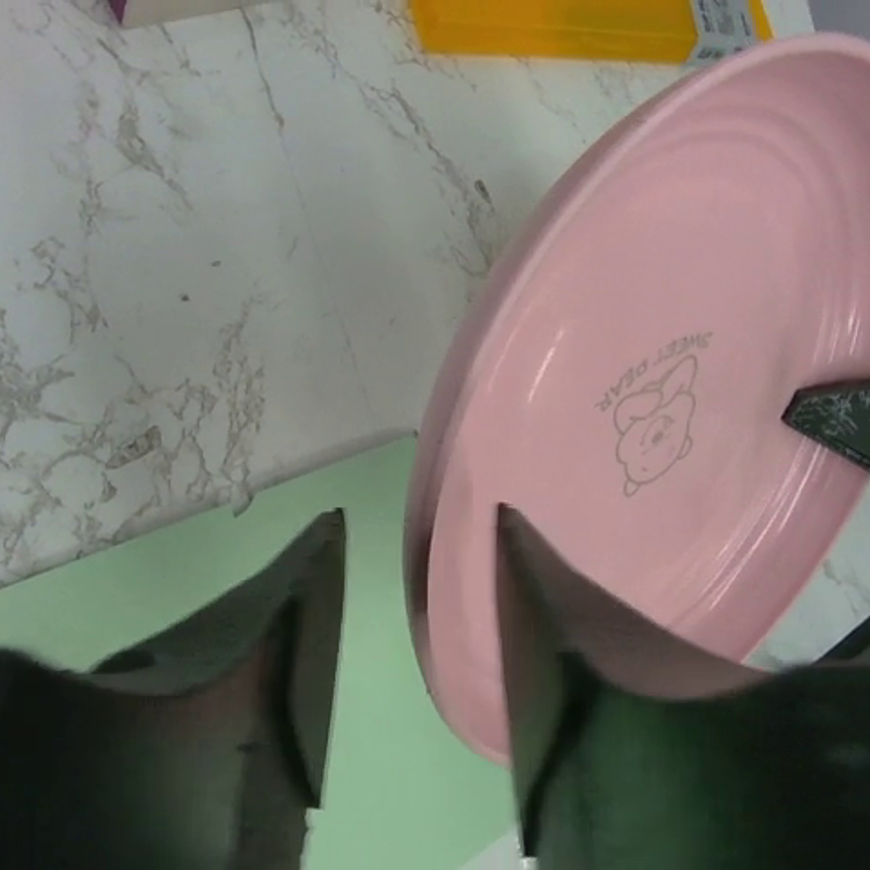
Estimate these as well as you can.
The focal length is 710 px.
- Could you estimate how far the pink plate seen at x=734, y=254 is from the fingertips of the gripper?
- 12.0cm
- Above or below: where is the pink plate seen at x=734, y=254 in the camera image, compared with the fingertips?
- above
